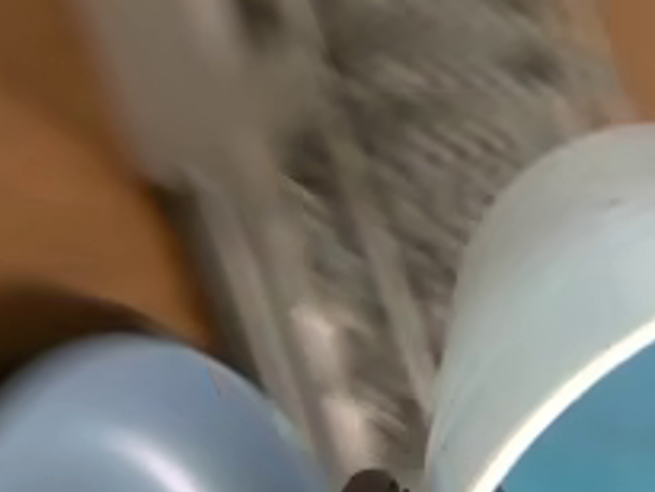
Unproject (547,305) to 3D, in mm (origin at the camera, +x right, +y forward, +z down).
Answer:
(21, 96, 5)

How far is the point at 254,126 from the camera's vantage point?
0.448m

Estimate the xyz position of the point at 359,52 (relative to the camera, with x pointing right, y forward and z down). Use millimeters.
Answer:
(21, 630, -119)

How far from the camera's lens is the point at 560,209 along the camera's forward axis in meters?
0.125

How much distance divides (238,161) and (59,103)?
0.079m

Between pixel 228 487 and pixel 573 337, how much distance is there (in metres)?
0.359

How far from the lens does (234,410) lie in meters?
0.416

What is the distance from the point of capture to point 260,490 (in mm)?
429

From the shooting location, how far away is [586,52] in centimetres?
85.8

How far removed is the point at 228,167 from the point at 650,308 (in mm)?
383

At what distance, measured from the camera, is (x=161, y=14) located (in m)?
0.461

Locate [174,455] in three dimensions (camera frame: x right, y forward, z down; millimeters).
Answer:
(-58, 419, 80)

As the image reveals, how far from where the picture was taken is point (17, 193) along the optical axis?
0.415 m

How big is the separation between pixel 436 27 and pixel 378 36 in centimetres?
8.3

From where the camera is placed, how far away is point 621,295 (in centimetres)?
8.5

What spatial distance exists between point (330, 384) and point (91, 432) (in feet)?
0.346

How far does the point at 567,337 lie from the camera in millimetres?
84
